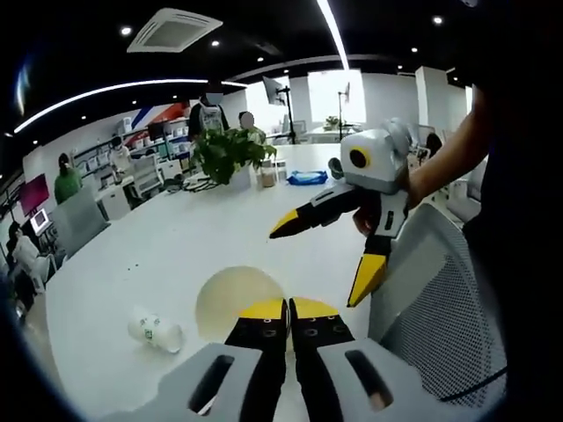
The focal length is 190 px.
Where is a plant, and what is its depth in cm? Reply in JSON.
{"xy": [222, 153], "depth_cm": 67.9}
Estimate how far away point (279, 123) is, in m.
4.974
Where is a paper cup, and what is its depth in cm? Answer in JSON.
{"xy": [149, 329], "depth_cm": 18.4}
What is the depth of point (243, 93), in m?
5.242
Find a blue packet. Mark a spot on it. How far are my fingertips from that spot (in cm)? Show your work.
Where the fingertips would meet: at (282, 282), depth: about 12.4 cm
Blue packet: at (300, 178), depth: about 80.1 cm
Forward = object depth - fingertip depth = 80.1 - 12.4 = 67.7 cm
Right of the fingertips: about 6.5 cm
Down from the fingertips: about -19.2 cm
Total distance = sqrt(forward^2 + right^2 + down^2) = sqrt(67.7^2 + 6.5^2 + (-19.2)^2) = 70.7 cm
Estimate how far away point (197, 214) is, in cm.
66.1
